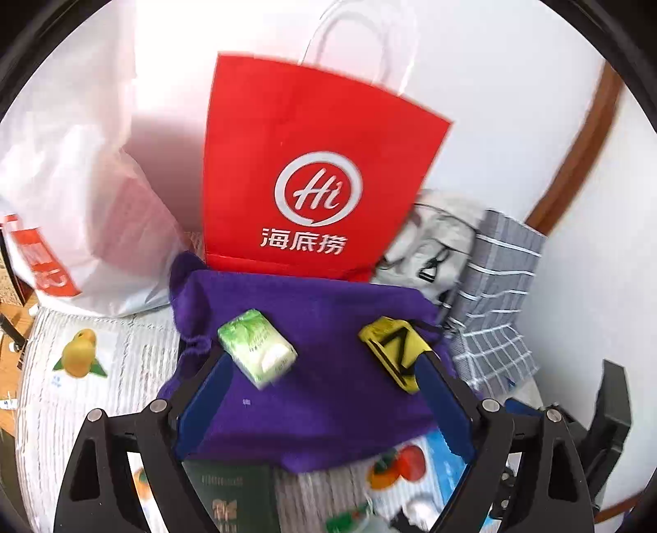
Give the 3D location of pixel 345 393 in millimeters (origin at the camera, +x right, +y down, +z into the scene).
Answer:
(23, 125, 270)

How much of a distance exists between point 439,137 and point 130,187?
293 millimetres

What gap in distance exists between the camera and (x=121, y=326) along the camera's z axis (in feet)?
0.735

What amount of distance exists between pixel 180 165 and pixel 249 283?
194 millimetres

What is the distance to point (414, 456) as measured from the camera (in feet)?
0.793

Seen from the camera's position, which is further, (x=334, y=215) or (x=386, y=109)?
(x=334, y=215)

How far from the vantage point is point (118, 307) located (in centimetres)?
20.5

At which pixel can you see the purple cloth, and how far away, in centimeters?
(320, 389), 26.6 centimeters

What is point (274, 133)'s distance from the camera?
0.591 ft

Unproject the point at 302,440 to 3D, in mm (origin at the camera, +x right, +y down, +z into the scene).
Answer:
(-22, 158, 221)

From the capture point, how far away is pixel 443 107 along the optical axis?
0.280m

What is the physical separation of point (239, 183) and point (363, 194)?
122mm

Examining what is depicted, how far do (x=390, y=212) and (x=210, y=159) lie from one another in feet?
0.641

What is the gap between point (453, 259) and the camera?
351 mm

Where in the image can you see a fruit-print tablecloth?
(82, 356)

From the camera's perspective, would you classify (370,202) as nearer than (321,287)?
Yes

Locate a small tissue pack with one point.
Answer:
(258, 347)

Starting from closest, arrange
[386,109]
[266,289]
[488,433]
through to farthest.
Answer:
[488,433], [386,109], [266,289]

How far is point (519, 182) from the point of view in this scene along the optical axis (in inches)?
16.12

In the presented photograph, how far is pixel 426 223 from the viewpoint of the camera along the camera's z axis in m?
0.317
